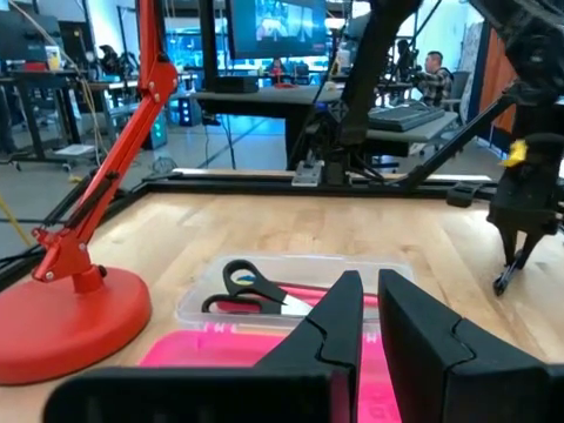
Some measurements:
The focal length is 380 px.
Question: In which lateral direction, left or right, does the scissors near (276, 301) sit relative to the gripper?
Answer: Left.

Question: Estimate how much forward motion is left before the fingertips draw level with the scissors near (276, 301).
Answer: About 9.0 inches.

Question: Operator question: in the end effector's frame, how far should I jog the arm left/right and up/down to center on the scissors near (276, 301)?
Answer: Left: 2.6 inches, down: 6.1 inches.

